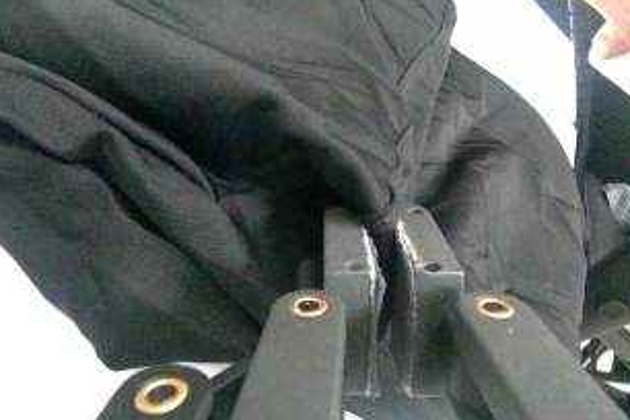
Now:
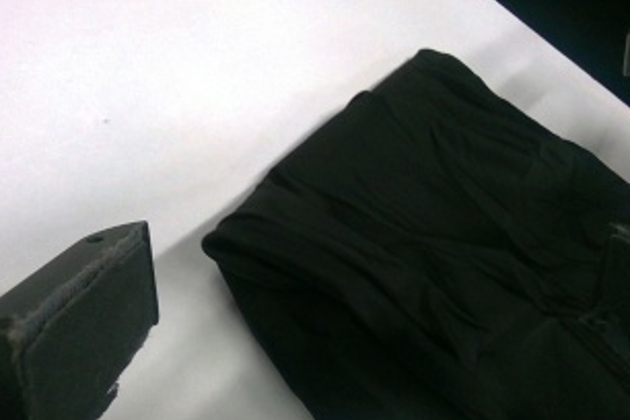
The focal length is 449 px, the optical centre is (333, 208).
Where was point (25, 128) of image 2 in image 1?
out of view
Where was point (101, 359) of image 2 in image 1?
on the gripper
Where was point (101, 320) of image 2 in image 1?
on the gripper
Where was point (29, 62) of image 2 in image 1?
out of view
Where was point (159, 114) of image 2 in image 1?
out of view
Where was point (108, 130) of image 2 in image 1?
out of view
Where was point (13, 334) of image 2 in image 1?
on the gripper
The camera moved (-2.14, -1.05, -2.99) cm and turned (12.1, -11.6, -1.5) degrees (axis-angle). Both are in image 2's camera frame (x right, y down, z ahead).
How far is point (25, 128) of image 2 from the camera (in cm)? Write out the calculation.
In image 1: out of view, so can't triangulate
Estimated depth ≈ 13.9 cm
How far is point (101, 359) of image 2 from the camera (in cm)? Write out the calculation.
In image 1: it moves with the camera, so can't triangulate
Estimated depth ≈ 7.0 cm
